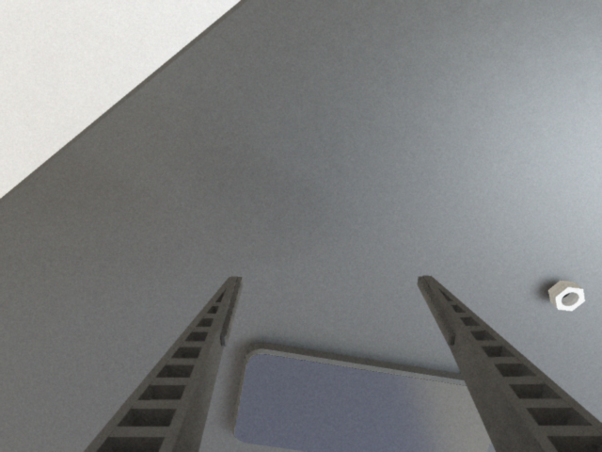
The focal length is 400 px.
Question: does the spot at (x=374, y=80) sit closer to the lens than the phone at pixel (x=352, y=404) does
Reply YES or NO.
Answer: YES.

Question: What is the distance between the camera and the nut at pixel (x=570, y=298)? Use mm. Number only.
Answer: 201

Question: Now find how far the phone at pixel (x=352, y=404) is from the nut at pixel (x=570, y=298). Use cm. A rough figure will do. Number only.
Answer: 13

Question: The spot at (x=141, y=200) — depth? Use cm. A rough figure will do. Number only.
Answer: 18

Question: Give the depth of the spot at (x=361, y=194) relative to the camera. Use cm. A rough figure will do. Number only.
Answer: 18

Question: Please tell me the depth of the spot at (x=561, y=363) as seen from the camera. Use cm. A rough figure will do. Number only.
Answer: 22

